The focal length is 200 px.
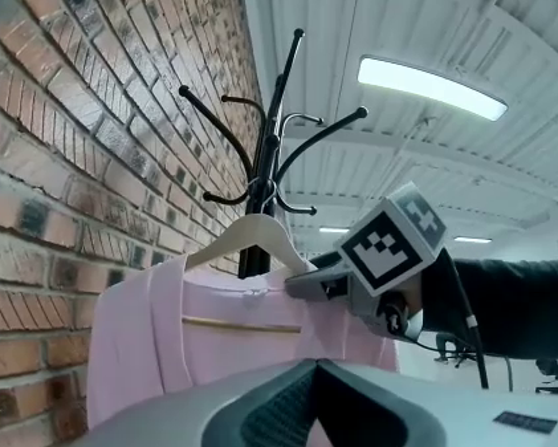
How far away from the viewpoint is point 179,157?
55.7cm

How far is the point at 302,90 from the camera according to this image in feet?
6.027

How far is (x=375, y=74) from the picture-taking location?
43.54 inches

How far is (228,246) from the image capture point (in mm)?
277

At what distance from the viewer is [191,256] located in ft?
0.877

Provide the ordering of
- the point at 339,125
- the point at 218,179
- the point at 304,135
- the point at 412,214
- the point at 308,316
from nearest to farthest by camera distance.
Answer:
the point at 412,214, the point at 308,316, the point at 339,125, the point at 218,179, the point at 304,135

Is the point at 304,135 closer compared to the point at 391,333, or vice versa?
the point at 391,333

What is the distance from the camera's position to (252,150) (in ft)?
4.240

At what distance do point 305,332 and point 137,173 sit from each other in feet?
1.494

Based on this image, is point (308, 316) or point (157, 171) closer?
point (308, 316)

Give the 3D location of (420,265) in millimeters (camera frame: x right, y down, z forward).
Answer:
(102, 29, 120)

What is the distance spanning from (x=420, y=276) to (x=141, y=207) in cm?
52.1

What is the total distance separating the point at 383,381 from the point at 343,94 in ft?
7.474

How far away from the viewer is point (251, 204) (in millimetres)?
368

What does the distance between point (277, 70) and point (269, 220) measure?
192.9cm

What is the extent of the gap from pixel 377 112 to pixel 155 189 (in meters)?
2.276

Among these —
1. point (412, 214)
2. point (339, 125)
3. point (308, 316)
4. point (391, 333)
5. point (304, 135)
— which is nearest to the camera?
point (412, 214)

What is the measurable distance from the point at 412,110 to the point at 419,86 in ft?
2.865

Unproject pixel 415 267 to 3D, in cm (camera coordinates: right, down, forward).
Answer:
(10.0, 3.0, 12.3)

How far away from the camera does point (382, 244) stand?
13.8 cm

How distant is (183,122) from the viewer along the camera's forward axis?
0.555 m

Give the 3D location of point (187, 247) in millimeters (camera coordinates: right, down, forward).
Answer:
(-284, 68, 606)

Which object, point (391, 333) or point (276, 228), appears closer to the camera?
point (391, 333)
